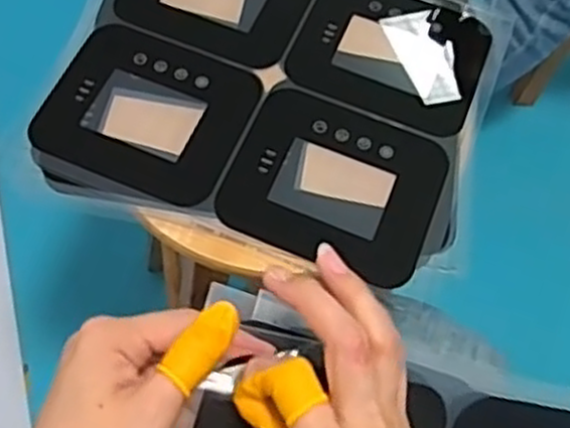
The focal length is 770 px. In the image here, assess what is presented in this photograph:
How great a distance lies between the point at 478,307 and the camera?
5.796 ft

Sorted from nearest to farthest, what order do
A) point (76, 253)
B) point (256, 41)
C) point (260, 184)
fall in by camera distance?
1. point (260, 184)
2. point (256, 41)
3. point (76, 253)

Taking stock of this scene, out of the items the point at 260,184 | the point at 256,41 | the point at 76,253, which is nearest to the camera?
the point at 260,184

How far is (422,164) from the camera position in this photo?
1.862ft

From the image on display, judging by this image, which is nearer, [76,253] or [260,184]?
[260,184]

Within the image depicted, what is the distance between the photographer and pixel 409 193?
0.56 metres

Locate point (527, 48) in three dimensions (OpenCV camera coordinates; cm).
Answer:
(31.4, -21.5, 99.1)

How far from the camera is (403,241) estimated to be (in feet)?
1.77

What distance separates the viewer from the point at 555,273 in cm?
172.8

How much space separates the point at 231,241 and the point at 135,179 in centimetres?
8.6

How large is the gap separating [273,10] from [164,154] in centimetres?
15.9

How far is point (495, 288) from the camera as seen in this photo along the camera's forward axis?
5.874 feet

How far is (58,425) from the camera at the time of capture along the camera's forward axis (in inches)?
12.56

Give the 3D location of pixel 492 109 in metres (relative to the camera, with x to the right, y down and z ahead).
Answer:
(0.380, -0.194, 1.406)

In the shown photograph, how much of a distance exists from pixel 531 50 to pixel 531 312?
3.082 feet

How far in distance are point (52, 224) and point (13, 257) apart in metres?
0.09

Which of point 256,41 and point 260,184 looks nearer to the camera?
point 260,184

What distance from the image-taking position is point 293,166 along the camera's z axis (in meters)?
0.56

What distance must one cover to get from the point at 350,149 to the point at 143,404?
0.993 feet

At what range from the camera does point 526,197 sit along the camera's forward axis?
1638mm

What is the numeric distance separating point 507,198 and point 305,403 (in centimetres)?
140.8

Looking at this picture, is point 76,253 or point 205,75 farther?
point 76,253

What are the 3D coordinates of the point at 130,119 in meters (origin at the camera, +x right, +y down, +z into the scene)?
(-0.116, -0.072, 0.575)
